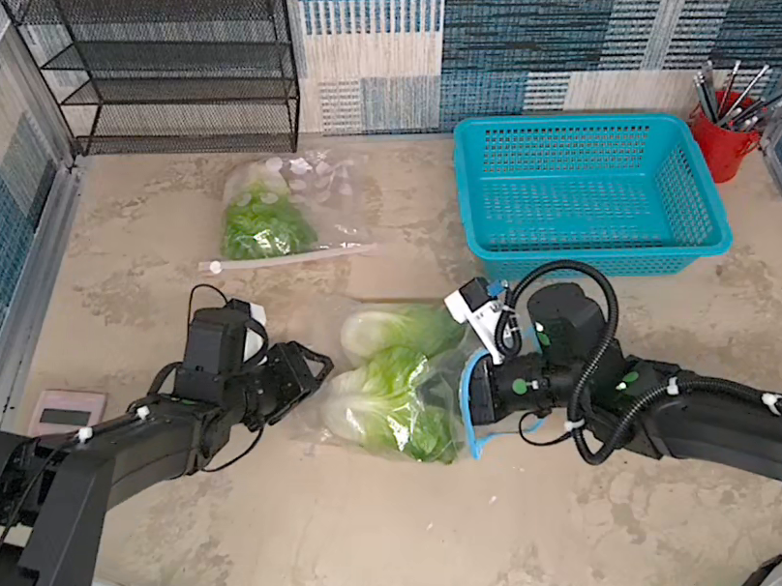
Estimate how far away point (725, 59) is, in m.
1.165
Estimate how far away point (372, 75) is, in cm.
118.1
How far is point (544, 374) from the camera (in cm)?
74.5
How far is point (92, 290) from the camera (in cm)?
105.5
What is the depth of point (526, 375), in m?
0.743
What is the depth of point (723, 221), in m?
0.986
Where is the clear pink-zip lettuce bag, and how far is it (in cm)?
(288, 205), 104.6 cm
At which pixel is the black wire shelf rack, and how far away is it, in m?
(159, 43), 1.122 m
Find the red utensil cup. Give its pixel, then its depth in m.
(727, 143), 1.096 m
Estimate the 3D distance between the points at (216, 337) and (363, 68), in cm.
57.6
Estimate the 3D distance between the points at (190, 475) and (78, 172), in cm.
72.2
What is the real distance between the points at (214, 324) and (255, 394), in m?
0.110
